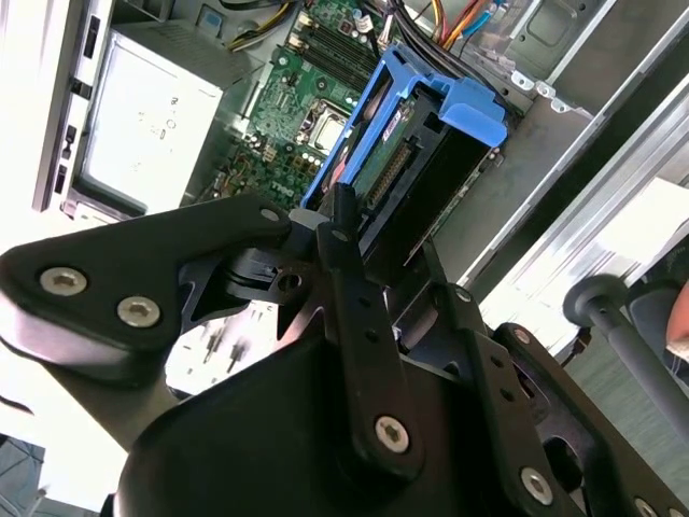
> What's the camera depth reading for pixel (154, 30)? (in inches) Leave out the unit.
12.7
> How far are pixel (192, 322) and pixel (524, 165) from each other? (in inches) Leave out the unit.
13.9
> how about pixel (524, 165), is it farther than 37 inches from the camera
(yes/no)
No.
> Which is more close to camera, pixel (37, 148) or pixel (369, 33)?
pixel (37, 148)
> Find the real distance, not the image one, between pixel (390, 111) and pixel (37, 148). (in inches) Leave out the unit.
11.4
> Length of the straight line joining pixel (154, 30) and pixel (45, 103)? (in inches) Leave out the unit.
3.8
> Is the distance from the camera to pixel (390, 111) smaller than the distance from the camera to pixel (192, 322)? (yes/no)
No.
